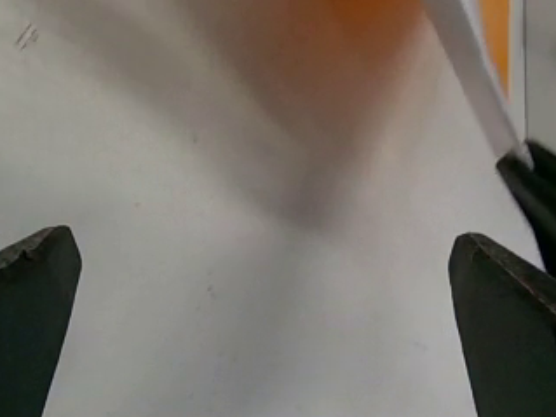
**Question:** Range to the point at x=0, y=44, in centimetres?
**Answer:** 15.8 cm.

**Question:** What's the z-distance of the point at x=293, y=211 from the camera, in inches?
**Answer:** 10.7 in.

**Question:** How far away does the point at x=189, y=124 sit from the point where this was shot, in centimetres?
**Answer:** 21.3 cm.

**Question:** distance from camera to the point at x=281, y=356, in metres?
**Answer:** 0.287 m.

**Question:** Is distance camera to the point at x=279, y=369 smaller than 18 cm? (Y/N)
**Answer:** N.

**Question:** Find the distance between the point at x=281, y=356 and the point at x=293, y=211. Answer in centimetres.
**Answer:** 6.2 cm.

